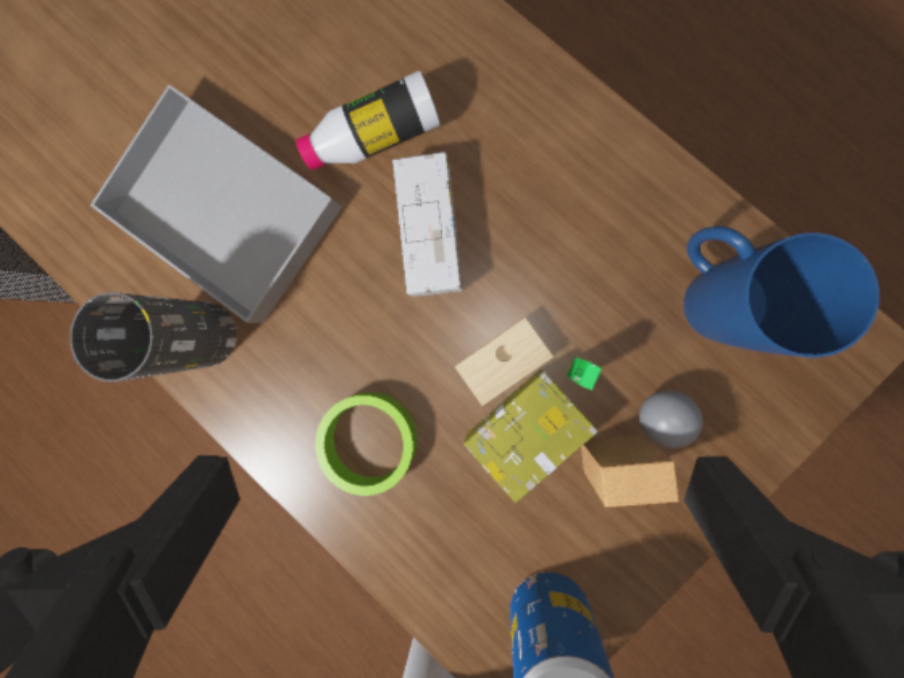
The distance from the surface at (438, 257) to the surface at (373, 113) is 5.4 inches.
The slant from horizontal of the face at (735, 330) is 88 degrees.
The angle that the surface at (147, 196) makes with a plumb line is 90 degrees.
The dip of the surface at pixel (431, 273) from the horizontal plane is 0 degrees.
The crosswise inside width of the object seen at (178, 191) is 5.4 inches.
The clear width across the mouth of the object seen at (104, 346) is 2.6 inches.
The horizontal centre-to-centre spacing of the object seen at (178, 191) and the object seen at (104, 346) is 5.1 inches.
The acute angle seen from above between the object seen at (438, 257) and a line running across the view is 84 degrees.
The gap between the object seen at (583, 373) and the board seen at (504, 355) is 0.8 inches.
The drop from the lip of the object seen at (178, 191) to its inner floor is 1.0 inches.
